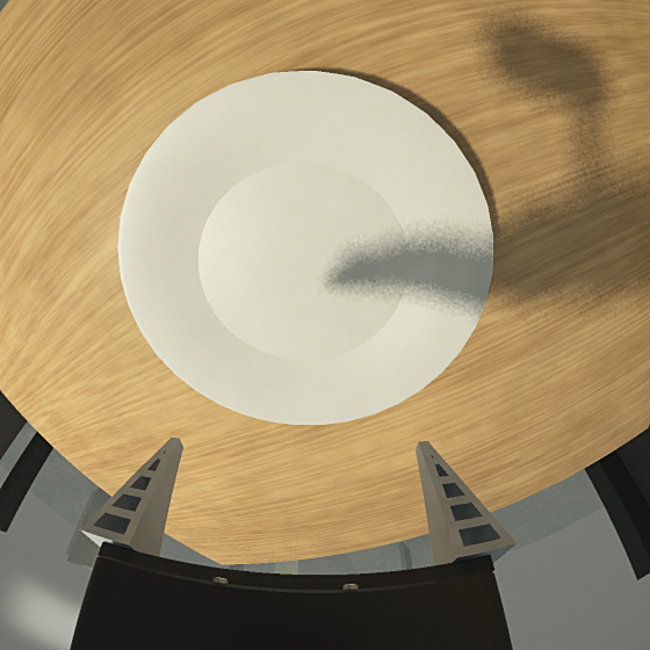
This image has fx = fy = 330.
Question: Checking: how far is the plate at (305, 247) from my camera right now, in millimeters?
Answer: 193

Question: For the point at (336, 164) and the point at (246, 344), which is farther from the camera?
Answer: point at (246, 344)

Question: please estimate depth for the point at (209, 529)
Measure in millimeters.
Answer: 409

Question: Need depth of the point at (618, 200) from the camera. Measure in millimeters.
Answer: 168

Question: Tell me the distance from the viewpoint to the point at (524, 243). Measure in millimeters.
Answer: 192

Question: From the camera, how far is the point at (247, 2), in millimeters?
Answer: 117

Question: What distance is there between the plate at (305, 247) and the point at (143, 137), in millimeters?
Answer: 127

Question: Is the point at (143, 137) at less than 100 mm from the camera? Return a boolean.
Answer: false

